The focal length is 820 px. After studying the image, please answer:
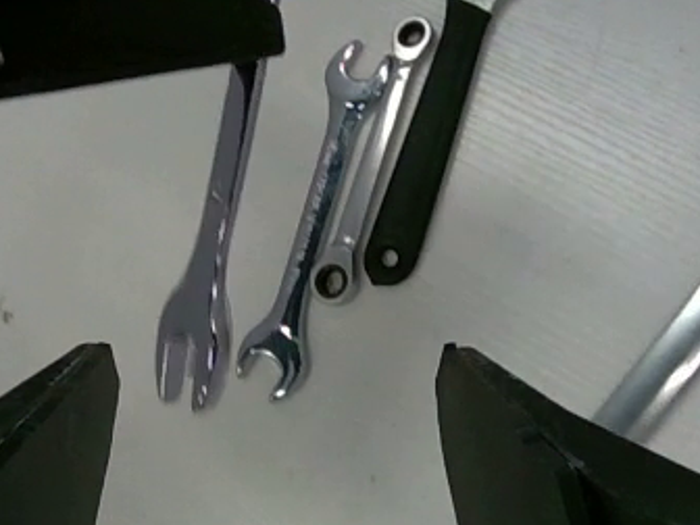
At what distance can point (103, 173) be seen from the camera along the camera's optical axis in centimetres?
43.9

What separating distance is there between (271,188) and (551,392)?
0.522 feet

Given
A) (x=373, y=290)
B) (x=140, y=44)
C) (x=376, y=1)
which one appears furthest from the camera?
(x=376, y=1)

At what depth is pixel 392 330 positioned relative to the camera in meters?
0.36

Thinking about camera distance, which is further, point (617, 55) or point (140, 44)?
point (617, 55)

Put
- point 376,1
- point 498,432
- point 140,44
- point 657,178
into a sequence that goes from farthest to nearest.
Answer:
point 376,1, point 657,178, point 140,44, point 498,432

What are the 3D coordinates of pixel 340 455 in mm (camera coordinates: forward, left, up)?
(362, 5, -84)

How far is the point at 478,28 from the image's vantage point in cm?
36.5

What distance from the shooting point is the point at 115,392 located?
14.8 cm

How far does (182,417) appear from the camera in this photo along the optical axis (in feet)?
1.29

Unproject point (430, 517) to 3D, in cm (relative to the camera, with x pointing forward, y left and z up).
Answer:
(34.3, -3.2, -10.5)

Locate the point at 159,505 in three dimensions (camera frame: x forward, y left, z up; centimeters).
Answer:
(39.1, 9.2, -11.7)

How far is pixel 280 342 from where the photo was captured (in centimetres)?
37.8

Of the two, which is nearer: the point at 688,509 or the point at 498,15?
the point at 688,509

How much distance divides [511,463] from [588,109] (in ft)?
0.89

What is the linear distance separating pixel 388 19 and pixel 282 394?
0.599 feet

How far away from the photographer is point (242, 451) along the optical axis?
379 millimetres

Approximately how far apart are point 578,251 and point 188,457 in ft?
0.66

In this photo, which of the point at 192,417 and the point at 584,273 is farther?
the point at 192,417

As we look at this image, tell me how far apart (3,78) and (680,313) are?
255 millimetres

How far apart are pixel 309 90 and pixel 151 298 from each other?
132mm

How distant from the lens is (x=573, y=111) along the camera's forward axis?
35.0 cm

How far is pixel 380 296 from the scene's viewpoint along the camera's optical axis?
0.37 m
